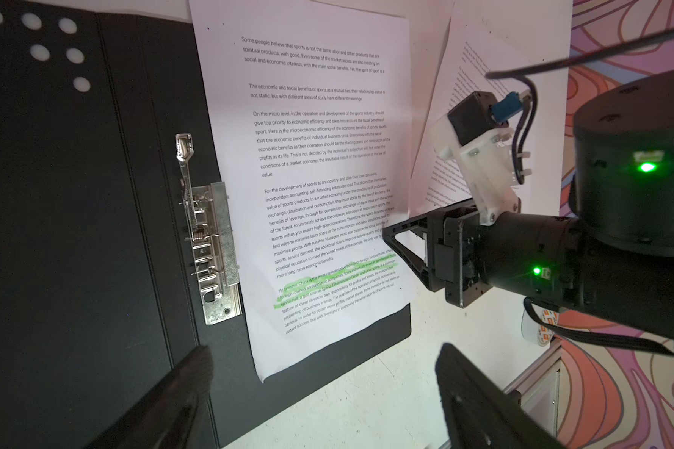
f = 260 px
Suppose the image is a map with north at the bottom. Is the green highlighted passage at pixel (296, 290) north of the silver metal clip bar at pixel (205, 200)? yes
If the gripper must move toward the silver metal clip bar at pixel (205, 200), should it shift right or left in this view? left
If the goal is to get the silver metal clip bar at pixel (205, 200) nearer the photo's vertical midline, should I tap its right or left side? left
